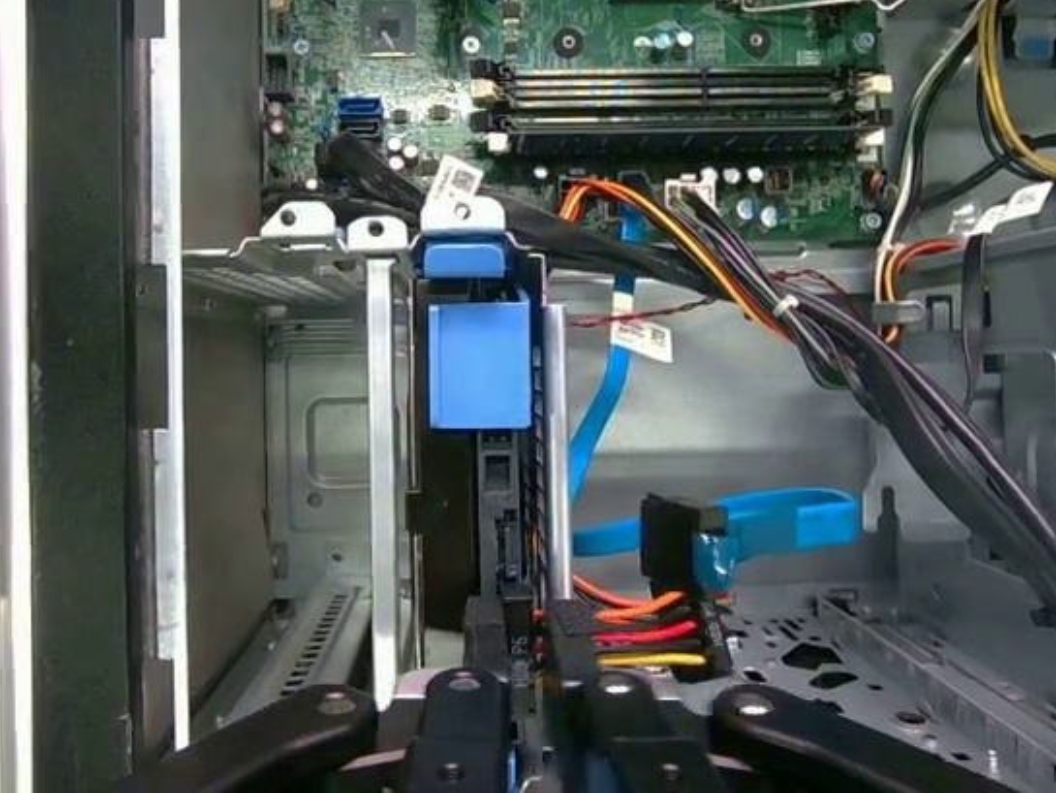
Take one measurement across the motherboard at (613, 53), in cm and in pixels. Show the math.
Real span ≈ 24.6 cm
Endpoints: (264, 53), (880, 53)
Span in the image = 880 - 264 = 616 px
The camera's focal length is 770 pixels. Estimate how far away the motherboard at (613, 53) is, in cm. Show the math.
Depth = focal length * real span / span in the image = 770 * 24.6 / 616 = 30.8 cm
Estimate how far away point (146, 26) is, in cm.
15.0
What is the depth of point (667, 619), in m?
0.175
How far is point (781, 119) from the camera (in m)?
0.290
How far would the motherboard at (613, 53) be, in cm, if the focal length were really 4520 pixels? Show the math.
Depth = focal length * real span / span in the image = 4520 * 24.6 / 616 = 180.5 cm
